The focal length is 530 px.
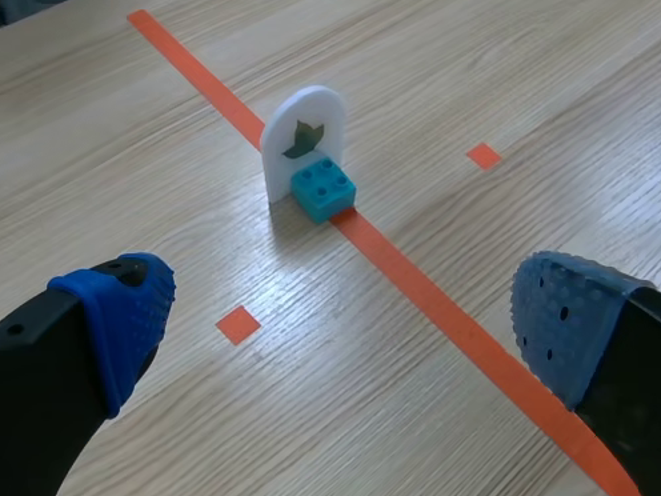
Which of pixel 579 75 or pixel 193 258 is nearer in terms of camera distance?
pixel 193 258

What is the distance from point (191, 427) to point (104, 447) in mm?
48

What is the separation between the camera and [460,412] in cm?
29.0

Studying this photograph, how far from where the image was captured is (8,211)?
36.0cm

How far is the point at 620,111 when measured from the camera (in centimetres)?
41.8

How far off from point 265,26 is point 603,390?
45.7 cm

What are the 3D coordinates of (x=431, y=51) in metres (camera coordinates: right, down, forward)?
(0.086, -0.170, 0.458)

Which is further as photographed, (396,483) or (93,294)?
(396,483)

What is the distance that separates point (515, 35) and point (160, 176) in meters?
0.33

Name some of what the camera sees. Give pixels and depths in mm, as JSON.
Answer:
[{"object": "card", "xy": [304, 139], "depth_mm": 329}]

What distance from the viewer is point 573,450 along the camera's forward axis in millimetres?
280

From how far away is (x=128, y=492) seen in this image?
0.863 feet

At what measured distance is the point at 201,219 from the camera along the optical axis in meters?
0.36

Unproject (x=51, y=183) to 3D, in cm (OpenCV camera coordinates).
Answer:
(-20.6, -4.8, 37.4)

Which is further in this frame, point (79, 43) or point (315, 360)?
point (79, 43)

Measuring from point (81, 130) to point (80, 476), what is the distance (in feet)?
0.86

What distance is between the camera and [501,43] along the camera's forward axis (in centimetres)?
46.4

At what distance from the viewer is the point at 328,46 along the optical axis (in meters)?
0.46
